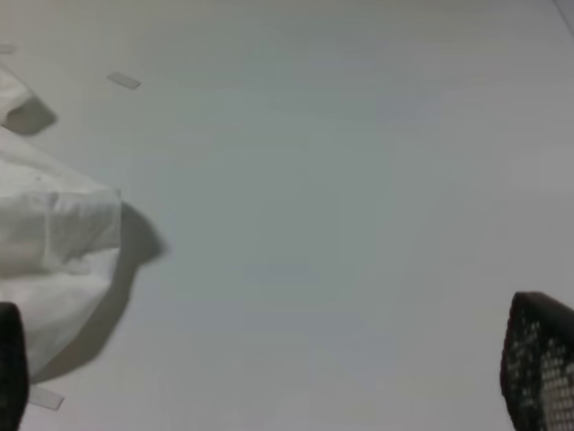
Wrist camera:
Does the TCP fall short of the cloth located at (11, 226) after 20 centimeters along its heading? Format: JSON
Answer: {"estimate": true}
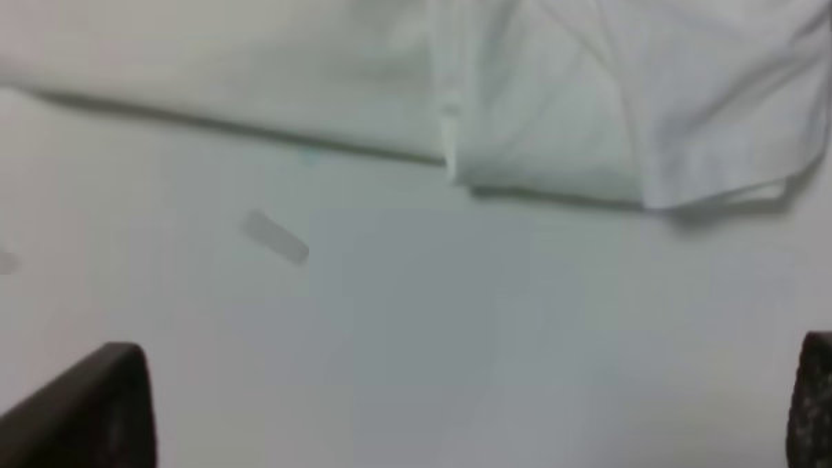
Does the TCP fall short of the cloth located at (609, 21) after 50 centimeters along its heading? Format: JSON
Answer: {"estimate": false}
